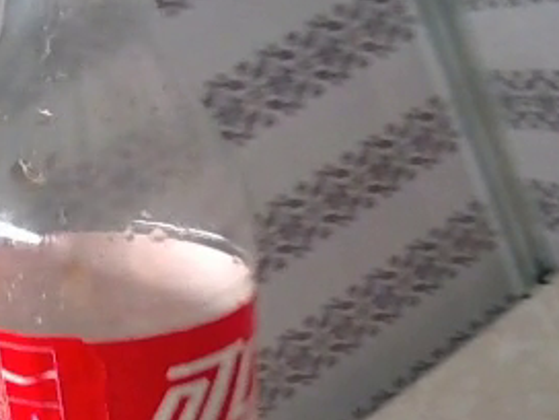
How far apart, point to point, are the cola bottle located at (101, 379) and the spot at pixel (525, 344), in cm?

I'd say 75.1 cm.

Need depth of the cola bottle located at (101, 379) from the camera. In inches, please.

Its depth is about 5.3 in.

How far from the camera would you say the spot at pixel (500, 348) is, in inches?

The camera is 32.8 in from the spot at pixel (500, 348).

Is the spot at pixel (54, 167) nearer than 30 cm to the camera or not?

Yes

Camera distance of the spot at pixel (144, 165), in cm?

It's about 14.1 cm away.

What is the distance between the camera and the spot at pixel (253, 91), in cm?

I'd say 80.3 cm.

